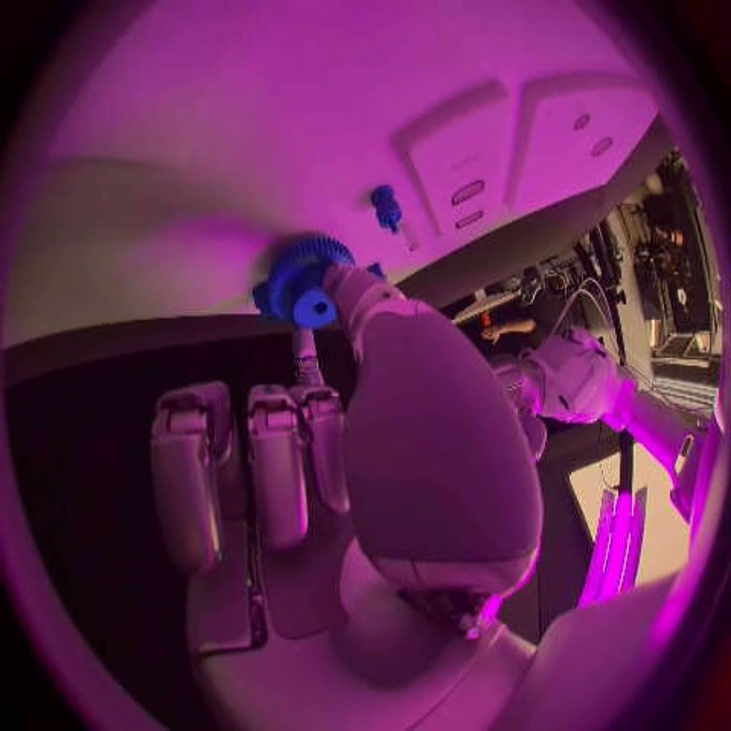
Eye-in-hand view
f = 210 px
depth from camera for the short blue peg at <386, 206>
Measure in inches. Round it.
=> That's 4 in.
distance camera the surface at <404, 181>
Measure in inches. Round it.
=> Its depth is about 4 in.
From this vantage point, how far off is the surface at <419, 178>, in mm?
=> The surface at <419, 178> sits about 88 mm away.
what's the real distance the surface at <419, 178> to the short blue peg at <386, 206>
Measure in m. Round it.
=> 0.02 m or so.
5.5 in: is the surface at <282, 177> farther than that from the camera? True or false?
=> False
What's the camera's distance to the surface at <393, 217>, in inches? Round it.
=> 4 in, roughly.
